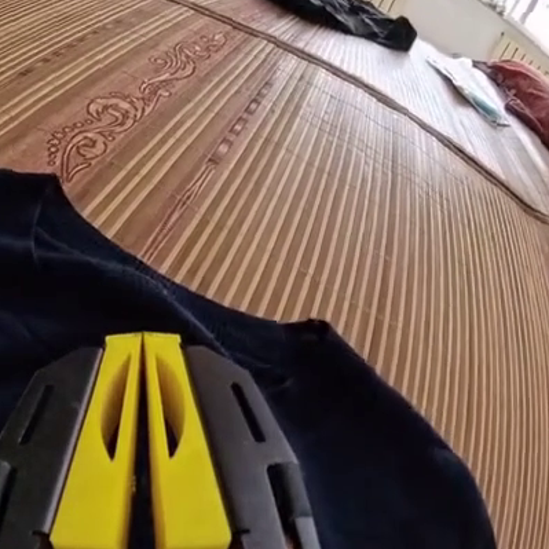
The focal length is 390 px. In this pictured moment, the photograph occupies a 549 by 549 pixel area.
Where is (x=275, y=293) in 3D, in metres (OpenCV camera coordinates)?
(0.001, 0.013, 0.282)

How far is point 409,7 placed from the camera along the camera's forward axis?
11.836 ft

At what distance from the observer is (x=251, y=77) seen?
47.1 centimetres

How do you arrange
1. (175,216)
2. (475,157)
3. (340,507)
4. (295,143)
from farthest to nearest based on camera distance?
(475,157) → (295,143) → (175,216) → (340,507)

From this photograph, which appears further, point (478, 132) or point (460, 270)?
point (478, 132)

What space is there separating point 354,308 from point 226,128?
0.701 ft

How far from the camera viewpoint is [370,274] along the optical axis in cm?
34.3

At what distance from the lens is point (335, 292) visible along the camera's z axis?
1.017 ft

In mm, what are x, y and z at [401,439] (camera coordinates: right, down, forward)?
(92, 108, 252)

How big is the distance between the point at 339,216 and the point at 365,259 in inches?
1.88

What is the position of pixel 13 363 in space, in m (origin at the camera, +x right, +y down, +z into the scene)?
(-0.134, 0.047, 0.166)

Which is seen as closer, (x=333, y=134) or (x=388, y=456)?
(x=388, y=456)

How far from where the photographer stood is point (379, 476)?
9.23 inches

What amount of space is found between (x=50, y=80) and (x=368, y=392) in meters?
0.399

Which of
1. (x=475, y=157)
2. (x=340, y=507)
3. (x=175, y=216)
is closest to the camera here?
(x=340, y=507)

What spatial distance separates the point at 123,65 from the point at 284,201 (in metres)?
0.244

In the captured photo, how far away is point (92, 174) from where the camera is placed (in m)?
0.270

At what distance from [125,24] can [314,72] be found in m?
0.287

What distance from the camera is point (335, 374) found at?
0.848 feet

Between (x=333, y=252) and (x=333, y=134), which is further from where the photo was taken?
(x=333, y=134)

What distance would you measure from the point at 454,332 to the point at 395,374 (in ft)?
0.339

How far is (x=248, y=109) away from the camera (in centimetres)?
41.8

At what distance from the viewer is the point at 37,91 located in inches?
11.87
